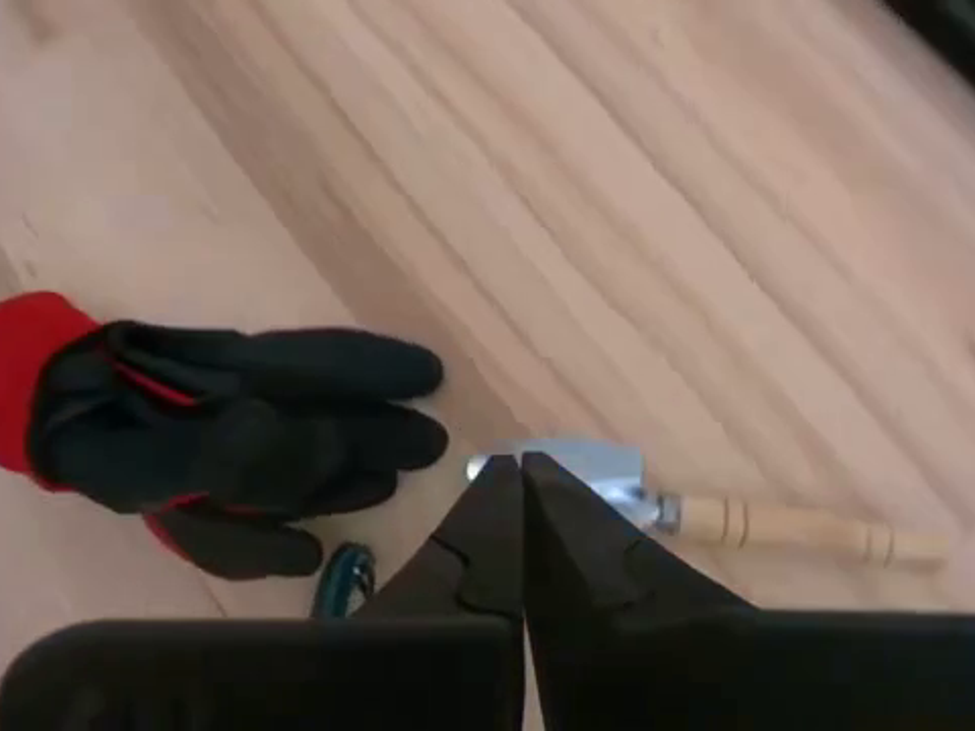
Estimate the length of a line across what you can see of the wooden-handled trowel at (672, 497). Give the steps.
Physical span ≈ 15.1 cm
Edges: (505, 448), (901, 566)
Span in the image = √((901 - 505)² + (566 - 448)²) = 413 px
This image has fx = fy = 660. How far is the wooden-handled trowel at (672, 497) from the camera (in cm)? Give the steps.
Depth = focal length × physical span / span in the image = 660 × 15.1 / 413 = 24.1 cm
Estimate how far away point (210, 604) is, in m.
0.260
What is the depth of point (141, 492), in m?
0.198
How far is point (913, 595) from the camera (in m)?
0.251
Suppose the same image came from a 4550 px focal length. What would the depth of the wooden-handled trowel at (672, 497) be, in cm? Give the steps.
Depth = focal length × physical span / span in the image = 4550 × 15.1 / 413 = 166.4 cm
